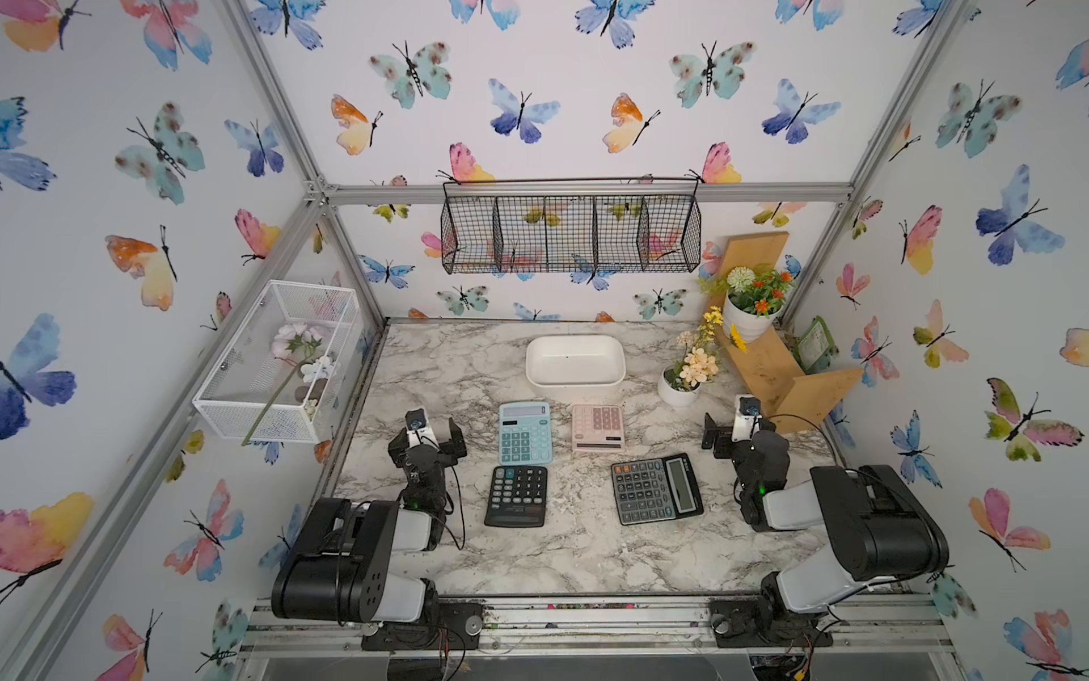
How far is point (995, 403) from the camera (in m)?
0.657
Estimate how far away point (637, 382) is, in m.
1.102
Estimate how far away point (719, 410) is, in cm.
104.6
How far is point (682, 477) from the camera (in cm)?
90.2
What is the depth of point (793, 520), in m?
0.631
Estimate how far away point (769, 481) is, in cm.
72.8
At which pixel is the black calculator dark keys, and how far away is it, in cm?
(515, 496), 88.1 cm
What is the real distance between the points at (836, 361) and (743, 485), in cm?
52.0
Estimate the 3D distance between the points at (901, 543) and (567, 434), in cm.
64.6
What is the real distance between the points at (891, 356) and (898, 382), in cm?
5.7
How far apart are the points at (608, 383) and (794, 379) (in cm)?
38.9
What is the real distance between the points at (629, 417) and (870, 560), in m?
0.608
